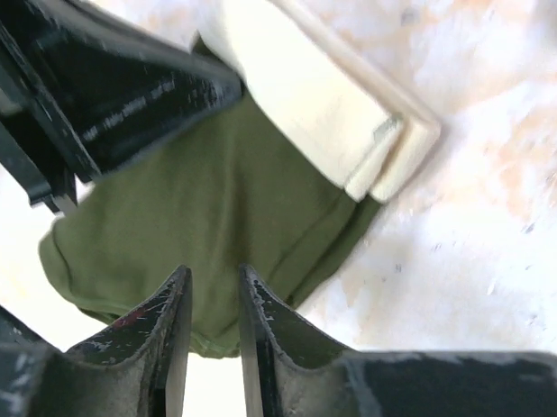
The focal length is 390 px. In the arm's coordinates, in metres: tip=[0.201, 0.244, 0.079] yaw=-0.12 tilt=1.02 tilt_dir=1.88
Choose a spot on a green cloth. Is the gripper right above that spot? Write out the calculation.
Green cloth: at (223, 203)
Spot straight below the gripper: (273, 262)
Error right in the picture: about -0.027 m
Error up in the picture: about 0.030 m
Picture right, in the arm's axes = (cos(yaw), sin(yaw)) = (cos(-0.12), sin(-0.12)) = (0.993, -0.120)
Picture up, in the arm's axes = (-sin(yaw), cos(yaw)) = (0.120, 0.993)
Move = error right * picture right + error up * picture up = -0.027 * (0.993, -0.120) + 0.030 * (0.120, 0.993) = (-0.023, 0.033) m
Target = tip + move = (0.201, 0.244) + (-0.023, 0.033) = (0.178, 0.277) m
Length of the move = sqrt((-0.023)^2 + 0.033^2) = 0.040 m
Lined up (within 0.02 m)? 0.040 >= 0.02, so no
